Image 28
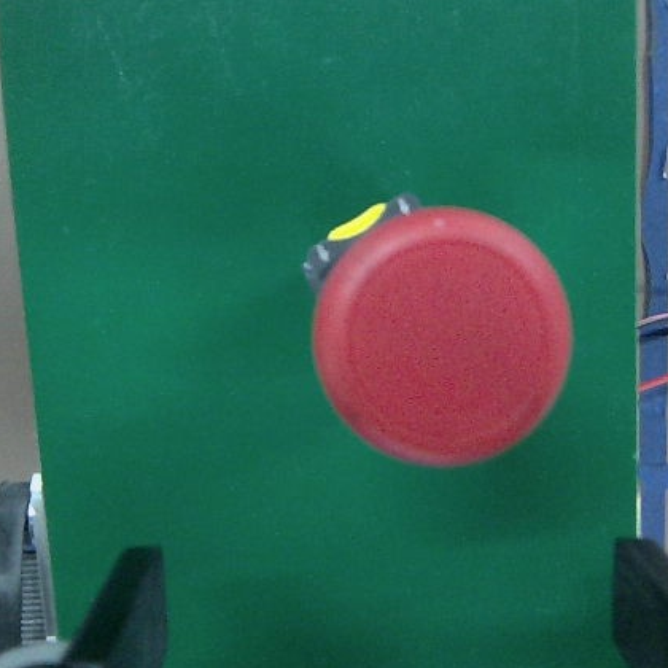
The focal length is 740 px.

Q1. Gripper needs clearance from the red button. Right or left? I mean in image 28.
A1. left

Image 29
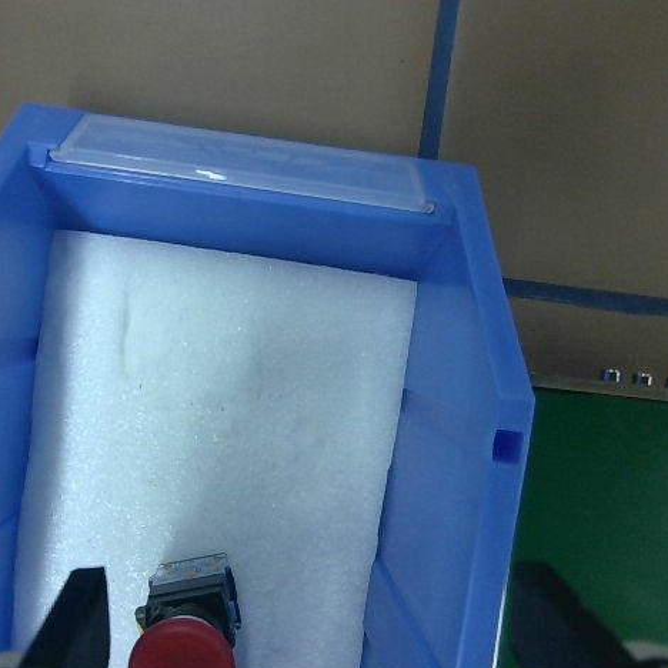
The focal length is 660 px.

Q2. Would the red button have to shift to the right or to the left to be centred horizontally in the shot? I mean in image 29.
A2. right

